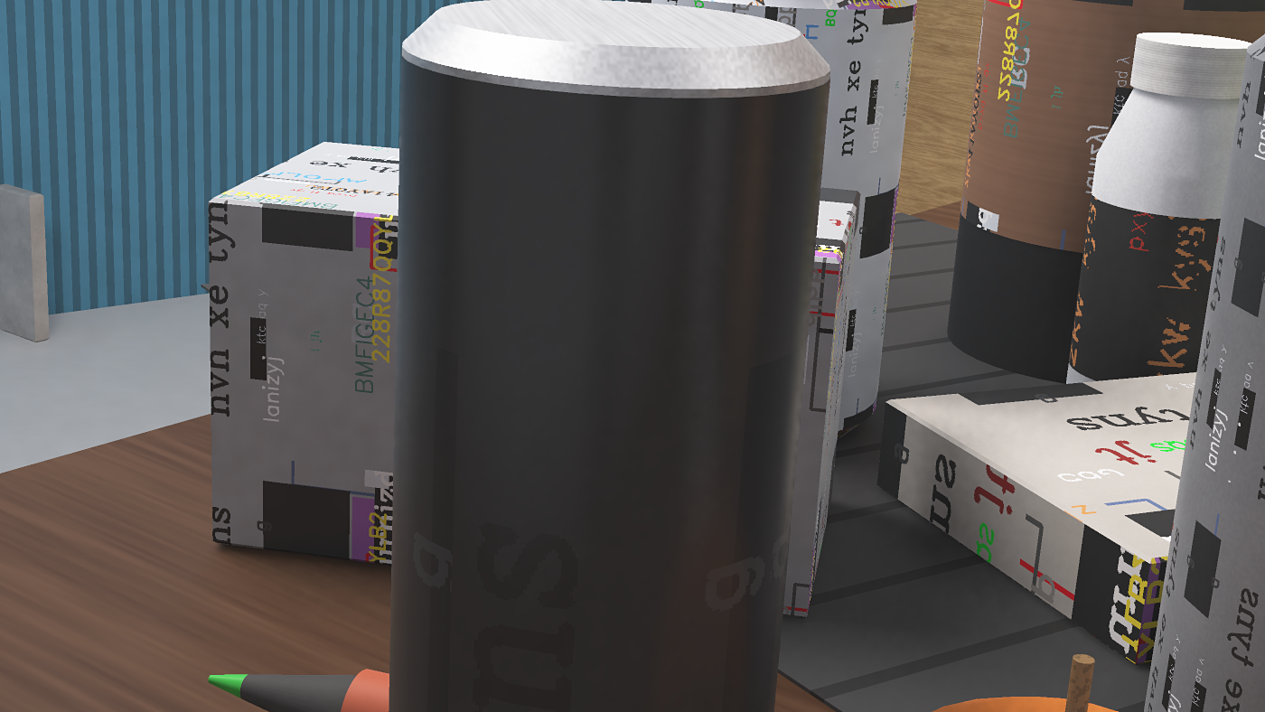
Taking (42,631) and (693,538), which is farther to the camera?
(42,631)

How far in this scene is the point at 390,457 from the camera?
14.95 inches

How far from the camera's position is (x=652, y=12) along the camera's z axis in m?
0.24

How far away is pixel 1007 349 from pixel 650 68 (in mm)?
364

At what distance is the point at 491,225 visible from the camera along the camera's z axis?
0.21 m

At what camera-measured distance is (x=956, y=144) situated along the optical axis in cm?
421.0

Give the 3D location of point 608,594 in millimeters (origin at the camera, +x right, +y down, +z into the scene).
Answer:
(-3, 29, 219)

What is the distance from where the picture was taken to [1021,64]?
528 mm

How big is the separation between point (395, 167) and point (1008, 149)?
208mm

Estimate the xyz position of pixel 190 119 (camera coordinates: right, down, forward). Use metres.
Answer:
(-0.914, -0.488, 3.760)

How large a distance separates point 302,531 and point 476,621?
0.17m

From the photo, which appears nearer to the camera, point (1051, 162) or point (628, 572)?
point (628, 572)

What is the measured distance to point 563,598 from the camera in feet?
0.72

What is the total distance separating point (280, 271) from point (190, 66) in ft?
11.50

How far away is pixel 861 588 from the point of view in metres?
0.39

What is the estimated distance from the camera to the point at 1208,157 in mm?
468

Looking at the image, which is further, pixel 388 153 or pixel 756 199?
pixel 388 153
